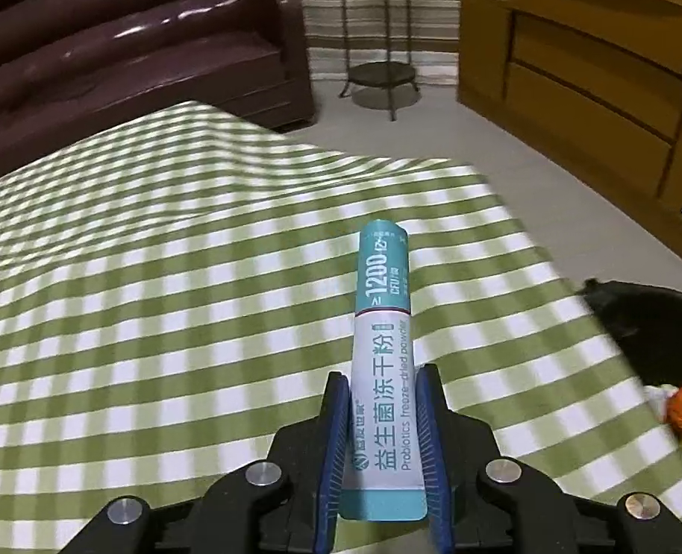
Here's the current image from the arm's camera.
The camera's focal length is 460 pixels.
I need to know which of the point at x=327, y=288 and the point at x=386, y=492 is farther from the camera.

point at x=327, y=288

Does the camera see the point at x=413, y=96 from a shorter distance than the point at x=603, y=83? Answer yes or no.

no

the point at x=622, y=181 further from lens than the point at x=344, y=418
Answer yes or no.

yes

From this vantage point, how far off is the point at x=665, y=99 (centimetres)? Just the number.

87.7

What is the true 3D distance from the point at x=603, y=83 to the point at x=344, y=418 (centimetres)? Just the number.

133.0

